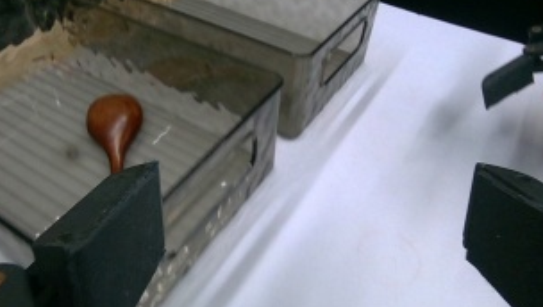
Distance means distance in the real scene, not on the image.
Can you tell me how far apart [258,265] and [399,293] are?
0.281ft

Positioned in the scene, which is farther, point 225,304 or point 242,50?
point 242,50

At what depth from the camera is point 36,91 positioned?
332 mm

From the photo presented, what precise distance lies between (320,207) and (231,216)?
0.062m

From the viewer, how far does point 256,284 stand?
8.90 inches

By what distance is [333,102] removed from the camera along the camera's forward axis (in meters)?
0.345

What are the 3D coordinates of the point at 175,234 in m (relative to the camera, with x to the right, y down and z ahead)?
(-0.050, 0.043, 0.203)

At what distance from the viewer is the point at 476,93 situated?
0.366 metres

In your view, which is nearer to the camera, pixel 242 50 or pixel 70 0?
pixel 242 50

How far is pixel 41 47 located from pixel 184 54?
6.74 inches

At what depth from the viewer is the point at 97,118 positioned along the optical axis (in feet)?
0.952

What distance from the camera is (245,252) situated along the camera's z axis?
24.0 cm

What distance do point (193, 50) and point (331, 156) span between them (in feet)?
0.418

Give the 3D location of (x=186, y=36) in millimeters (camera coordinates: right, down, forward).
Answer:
(-64, -88, 295)

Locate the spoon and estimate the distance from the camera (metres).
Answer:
(115, 127), 0.287 metres

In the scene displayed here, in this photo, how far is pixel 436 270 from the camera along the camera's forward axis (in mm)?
238

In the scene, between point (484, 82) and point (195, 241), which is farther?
point (484, 82)

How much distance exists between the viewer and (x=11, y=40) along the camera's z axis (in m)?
0.333
